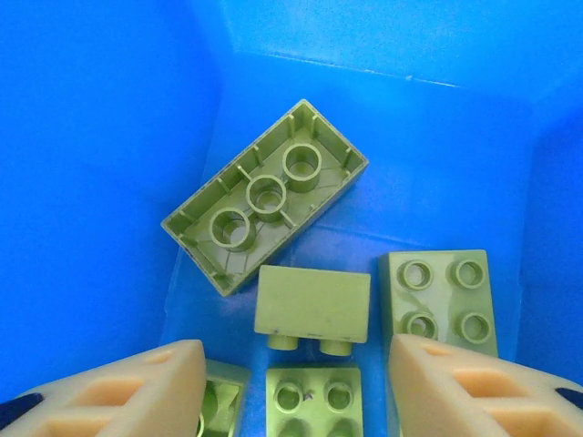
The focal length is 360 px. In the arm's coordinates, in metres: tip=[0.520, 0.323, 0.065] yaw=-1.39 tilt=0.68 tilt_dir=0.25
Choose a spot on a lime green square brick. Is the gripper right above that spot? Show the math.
Lime green square brick: pixel (311, 402)
Where the gripper would land: (298, 349)
Gap right in the image ≈ 0.003 m
Gap up in the image ≈ -0.019 m
Image right, in the arm's axes = (cos(yaw), sin(yaw)) = (cos(-1.39), sin(-1.39)) = (0.180, -0.984)
Image up, in the arm's axes = (-sin(yaw), cos(yaw)) = (0.984, 0.180)
Move = gap right × image right + gap up × image up = 0.003 × (0.180, -0.984) + (-0.019) × (0.984, 0.180) = (-0.018, -0.006) m
New position = tip + move = (0.520, 0.323) + (-0.018, -0.006) = (0.502, 0.317) m
Length of the move = √((-0.018)² + (-0.006)²) = 0.019 m
Lined up (within 0.02 m)? 0.019 < 0.02, so yes
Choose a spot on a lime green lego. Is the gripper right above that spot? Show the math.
Lime green lego: pixel (294, 170)
Where the gripper would land: (298, 349)
Gap right in the image ≈ -0.001 m
Gap up in the image ≈ 0.060 m
Image right, in the arm's axes = (cos(yaw), sin(yaw)) = (cos(-1.39), sin(-1.39)) = (0.180, -0.984)
Image up, in the arm's axes = (-sin(yaw), cos(yaw)) = (0.984, 0.180)
Move = gap right × image right + gap up × image up = -0.001 × (0.180, -0.984) + 0.060 × (0.984, 0.180) = (0.059, 0.012) m
New position = tip + move = (0.520, 0.323) + (0.059, 0.012) = (0.579, 0.335) m
Length of the move = √(0.059² + 0.012²) = 0.060 m
Lined up (within 0.02 m)? 0.060 ≥ 0.02, so no
